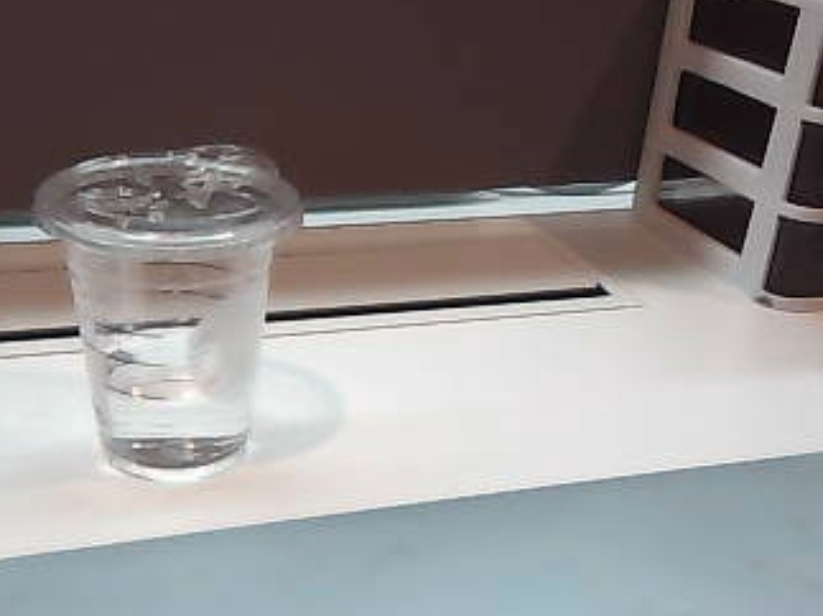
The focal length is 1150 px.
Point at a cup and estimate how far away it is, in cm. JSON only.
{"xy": [169, 235], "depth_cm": 38.7}
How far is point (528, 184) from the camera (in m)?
0.716
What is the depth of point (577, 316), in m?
0.617
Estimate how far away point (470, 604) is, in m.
0.354
